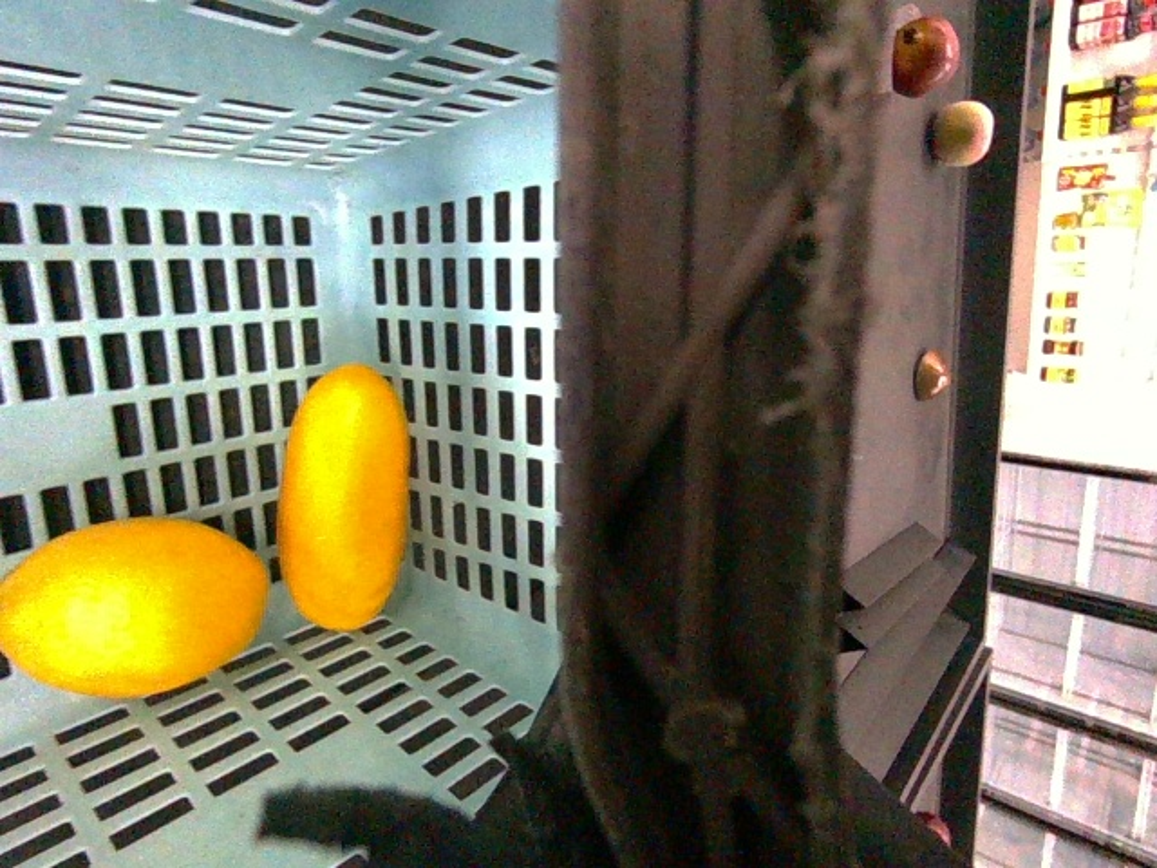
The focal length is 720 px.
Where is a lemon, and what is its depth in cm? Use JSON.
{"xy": [134, 606], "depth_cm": 24.5}
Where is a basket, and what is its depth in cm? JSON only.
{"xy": [263, 194], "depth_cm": 29.7}
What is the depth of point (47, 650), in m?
0.237
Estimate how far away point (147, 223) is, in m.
0.268
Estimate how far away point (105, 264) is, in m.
0.261
